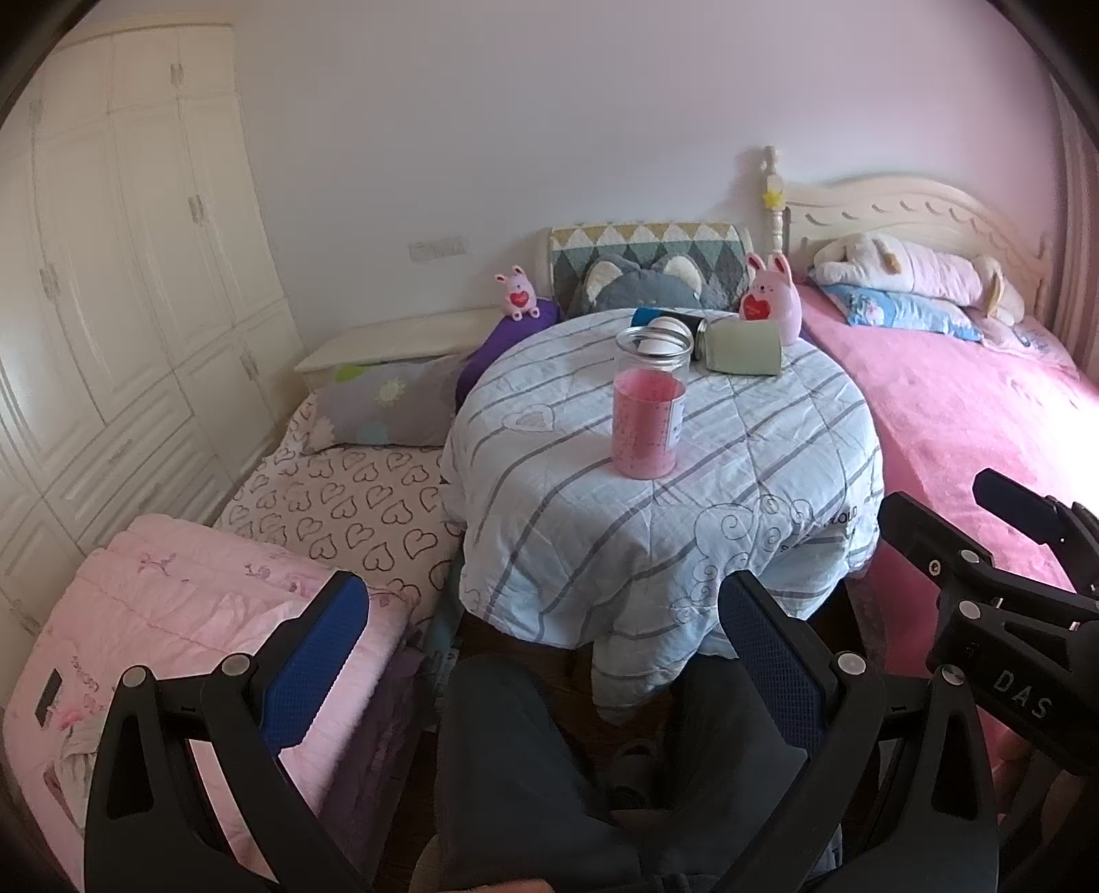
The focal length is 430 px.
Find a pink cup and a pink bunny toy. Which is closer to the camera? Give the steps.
Pink cup: at (650, 398), depth ≈ 35.2 cm
Pink bunny toy: at (773, 296), depth ≈ 55.3 cm
Compare the depths: 35.2 < 55.3
Closer to the camera: pink cup
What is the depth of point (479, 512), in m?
0.474
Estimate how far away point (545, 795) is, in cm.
31.9
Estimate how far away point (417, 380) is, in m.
1.282
